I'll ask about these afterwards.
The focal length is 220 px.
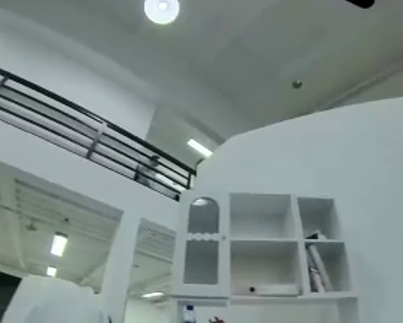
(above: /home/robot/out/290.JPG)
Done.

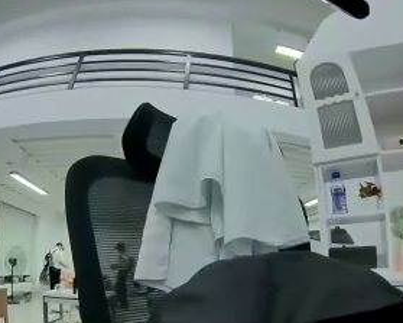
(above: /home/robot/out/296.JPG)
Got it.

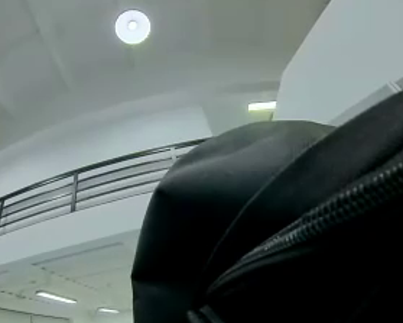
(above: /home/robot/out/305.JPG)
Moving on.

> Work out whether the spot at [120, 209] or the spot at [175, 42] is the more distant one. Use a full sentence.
Comparing the spot at [120, 209] with the spot at [175, 42], the object at greater depth is the spot at [175, 42].
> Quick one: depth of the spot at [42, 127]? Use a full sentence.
As far as I can tell, the spot at [42, 127] is 3.65 m from the camera.
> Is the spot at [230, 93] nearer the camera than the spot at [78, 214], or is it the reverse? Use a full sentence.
Of the spot at [78, 214] and the spot at [230, 93], the one nearer the lens is the spot at [78, 214].
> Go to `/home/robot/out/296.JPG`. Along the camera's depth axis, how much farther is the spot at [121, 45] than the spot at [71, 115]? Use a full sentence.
The front-to-back separation from the spot at [71, 115] back to the spot at [121, 45] is 0.81 m.
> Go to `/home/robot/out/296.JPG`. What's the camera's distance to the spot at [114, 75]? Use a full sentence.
Along the camera's viewing axis, the spot at [114, 75] is 2.85 m out.
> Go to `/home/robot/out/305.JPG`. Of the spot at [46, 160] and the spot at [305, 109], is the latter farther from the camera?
no
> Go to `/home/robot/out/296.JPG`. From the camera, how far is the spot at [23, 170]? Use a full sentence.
The spot at [23, 170] is at a depth of 3.35 m.
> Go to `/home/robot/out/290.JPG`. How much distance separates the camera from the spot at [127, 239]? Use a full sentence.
The spot at [127, 239] appears at a camera distance of 2.19 m.
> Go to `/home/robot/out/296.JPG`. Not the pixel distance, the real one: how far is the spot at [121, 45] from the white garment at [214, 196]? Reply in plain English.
Straight-line distance, the spot at [121, 45] to the white garment at [214, 196]: 3.52 m.
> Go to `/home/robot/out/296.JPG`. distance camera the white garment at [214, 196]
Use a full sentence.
The z-distance from the camera to the white garment at [214, 196] is 0.32 m.
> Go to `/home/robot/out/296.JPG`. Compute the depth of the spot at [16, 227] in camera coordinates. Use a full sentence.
The spot at [16, 227] appears at a camera distance of 4.44 m.
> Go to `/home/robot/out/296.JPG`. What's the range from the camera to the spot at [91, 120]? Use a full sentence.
The spot at [91, 120] has a depth from the camera of 2.39 m.
